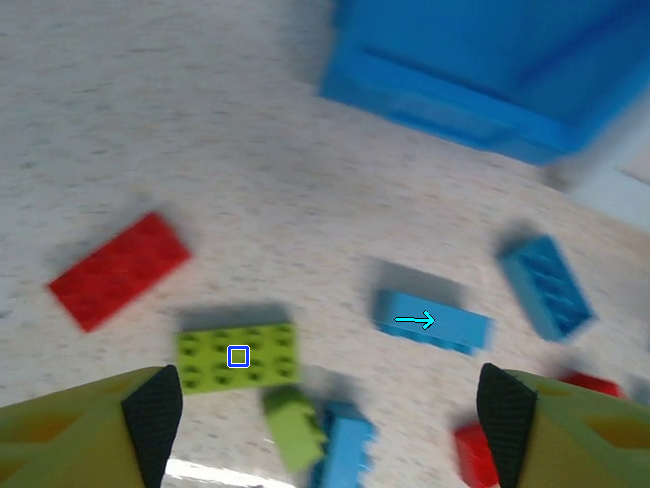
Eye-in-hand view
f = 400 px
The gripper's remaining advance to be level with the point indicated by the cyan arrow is 11 centimetres.
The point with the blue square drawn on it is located 12 centimetres from the end effector's fingertips.
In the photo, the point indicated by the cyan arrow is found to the right of the gripper.
